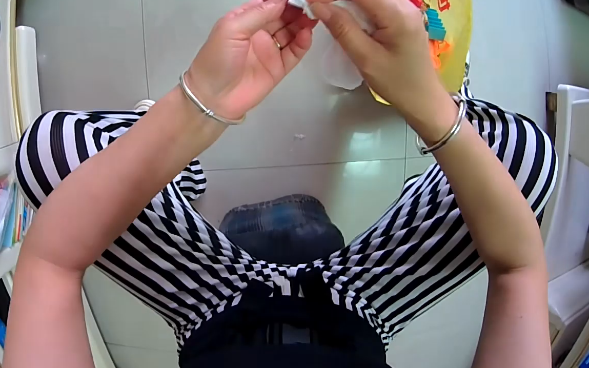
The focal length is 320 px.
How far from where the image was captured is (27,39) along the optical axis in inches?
17.91

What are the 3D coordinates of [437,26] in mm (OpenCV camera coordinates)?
(316, -314, 551)

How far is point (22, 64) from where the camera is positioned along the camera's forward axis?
1.523ft

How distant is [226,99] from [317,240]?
35.8cm

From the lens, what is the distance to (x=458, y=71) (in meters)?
0.41

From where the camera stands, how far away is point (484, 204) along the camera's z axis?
0.798 ft

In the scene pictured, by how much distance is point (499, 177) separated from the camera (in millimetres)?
234

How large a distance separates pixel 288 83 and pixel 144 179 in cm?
47.5

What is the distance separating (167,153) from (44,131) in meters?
0.14

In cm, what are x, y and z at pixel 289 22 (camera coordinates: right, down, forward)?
(0.1, -14.4, 25.7)

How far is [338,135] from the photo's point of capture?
73.8 centimetres

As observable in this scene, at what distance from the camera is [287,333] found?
333mm

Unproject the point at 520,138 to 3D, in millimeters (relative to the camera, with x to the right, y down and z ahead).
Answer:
(274, -46, 303)

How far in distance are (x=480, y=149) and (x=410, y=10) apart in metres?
0.13

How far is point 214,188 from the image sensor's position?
69.4cm

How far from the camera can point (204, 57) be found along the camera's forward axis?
22.0 centimetres
